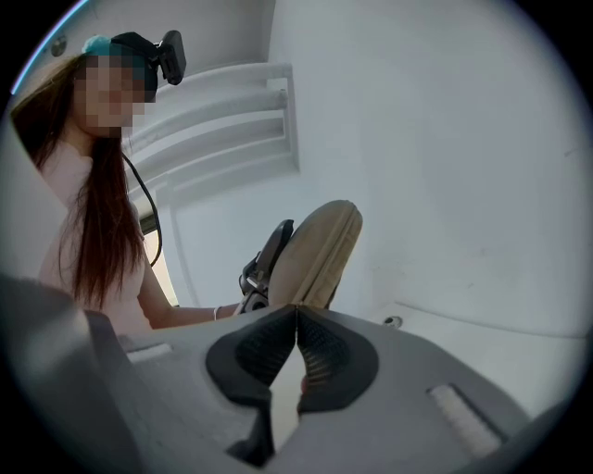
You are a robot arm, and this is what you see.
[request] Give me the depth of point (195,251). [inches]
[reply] 33.1 inches
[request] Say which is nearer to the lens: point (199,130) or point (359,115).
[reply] point (359,115)
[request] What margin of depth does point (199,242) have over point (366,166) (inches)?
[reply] 16.2 inches
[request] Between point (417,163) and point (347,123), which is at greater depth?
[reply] point (347,123)
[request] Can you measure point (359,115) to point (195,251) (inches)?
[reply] 45.3 inches
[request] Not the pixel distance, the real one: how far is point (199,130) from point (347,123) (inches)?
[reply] 40.4 inches
